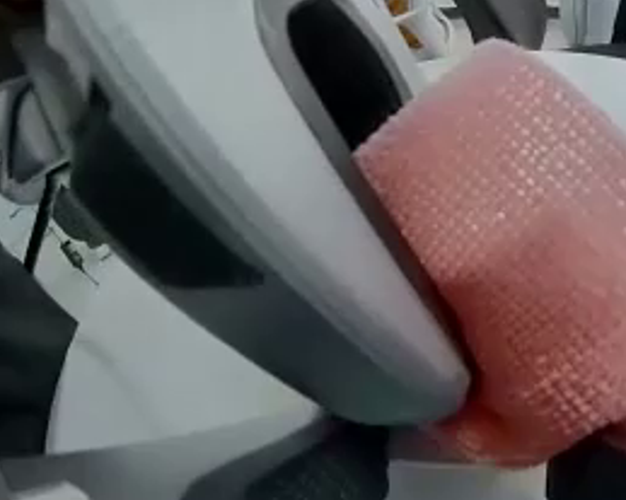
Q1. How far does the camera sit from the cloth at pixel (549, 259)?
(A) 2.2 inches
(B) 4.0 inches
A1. (A) 2.2 inches

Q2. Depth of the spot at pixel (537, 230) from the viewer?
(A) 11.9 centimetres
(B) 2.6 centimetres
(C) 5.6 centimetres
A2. (C) 5.6 centimetres

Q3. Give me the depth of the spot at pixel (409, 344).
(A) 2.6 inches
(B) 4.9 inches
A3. (A) 2.6 inches

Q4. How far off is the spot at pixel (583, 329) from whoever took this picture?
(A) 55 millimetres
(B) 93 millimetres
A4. (A) 55 millimetres

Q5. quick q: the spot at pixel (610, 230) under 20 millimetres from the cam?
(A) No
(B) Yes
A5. (A) No

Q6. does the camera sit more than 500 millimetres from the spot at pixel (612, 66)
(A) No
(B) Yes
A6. (A) No

